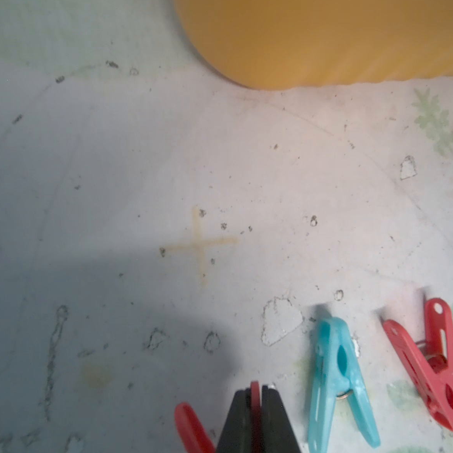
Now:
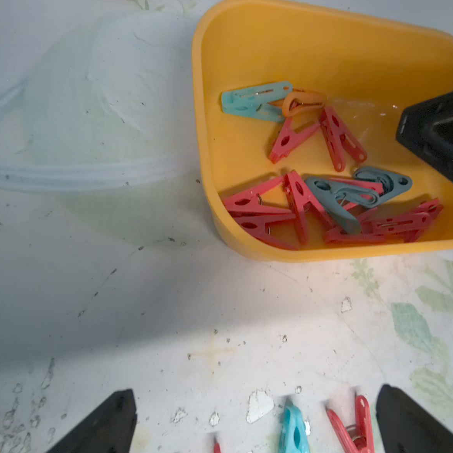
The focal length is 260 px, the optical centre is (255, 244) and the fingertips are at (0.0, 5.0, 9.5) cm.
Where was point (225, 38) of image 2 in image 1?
out of view
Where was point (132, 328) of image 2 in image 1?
[63, 211]
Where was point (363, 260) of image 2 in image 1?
[434, 95]
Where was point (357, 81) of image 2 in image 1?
out of view
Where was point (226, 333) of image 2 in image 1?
[220, 214]
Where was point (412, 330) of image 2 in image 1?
out of view
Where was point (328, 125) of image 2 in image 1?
out of view
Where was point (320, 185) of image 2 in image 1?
out of view
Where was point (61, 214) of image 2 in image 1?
out of view
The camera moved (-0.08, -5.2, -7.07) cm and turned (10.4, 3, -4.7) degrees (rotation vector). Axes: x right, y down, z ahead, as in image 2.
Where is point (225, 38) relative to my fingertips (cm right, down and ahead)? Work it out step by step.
Same point in image 1: out of view, so can't triangulate
Depth ≈ 17.9 cm
Right of the camera ≈ -2.1 cm
Down from the camera ≈ -13.4 cm
Offset = (right, down, depth) - fingertips = (-2.1, -13.4, 17.9) - (0.0, 5.0, 9.5) = (-2.1, -18.4, 8.4) cm
If I closed now, would that point be between the fingertips? no
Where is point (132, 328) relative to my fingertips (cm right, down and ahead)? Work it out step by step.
Same point in image 1: (63, 211)
Lens distortion: small
With the camera's turn undone = (63, 211) rotated by (-10.4, -3, 4.7) degrees = (45, 241)
Disparity in x = 45 - 132 = -87 px
Pixels from centre = 45 - 255 = -210 px
Depth = (focal length × move right - pixels from centre × move ahead) / disparity = (260 × (-0.08) - (-210) × (-7.07)) / (-87) = (-20.8 - 1484.7) / (-87) = -1505.5 / (-87) = 17.3 cm
Right of the camera ≈ -8.1 cm
Down from the camera ≈ 5.2 cm
Offset = (right, down, depth) - fingertips = (-8.1, 5.2, 17.3) - (0.0, 5.0, 9.5) = (-8.1, 0.2, 7.8) cm
If I closed now, would that point be between the fingertips? no
